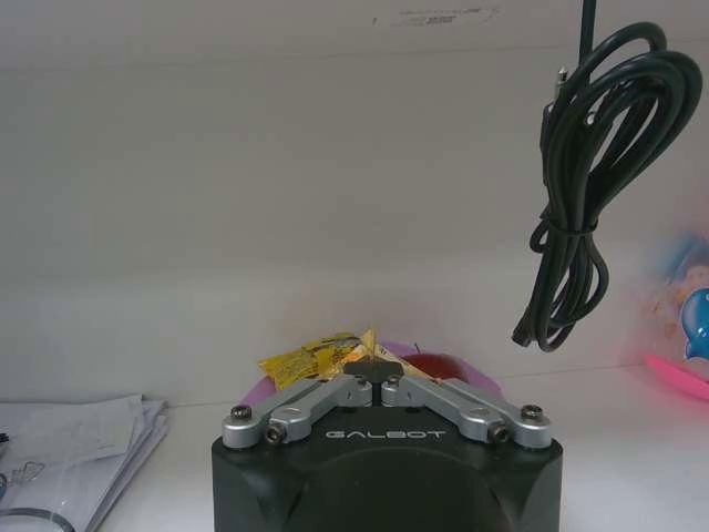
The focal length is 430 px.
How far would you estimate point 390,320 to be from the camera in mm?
442

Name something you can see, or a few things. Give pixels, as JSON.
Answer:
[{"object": "black cable", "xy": [581, 190]}]

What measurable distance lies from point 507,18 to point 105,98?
321 millimetres

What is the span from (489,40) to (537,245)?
0.230 metres

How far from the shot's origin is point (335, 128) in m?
0.383

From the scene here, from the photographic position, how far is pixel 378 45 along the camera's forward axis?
336 millimetres

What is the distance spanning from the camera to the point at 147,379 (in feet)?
1.452

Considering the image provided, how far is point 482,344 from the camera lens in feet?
1.502

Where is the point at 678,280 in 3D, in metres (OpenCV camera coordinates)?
(0.348, 0.012, 0.451)

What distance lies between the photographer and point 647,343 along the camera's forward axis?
1.552 ft

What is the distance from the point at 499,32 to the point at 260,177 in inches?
8.82

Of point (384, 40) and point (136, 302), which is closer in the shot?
point (384, 40)

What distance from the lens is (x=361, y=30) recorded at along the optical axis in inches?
11.48

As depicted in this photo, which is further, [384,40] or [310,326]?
[310,326]

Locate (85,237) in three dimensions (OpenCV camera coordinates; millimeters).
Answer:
(-241, -29, 397)

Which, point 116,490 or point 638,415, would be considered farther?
point 638,415

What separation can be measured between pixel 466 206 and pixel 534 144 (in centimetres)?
8.3

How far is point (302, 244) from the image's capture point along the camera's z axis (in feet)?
1.353
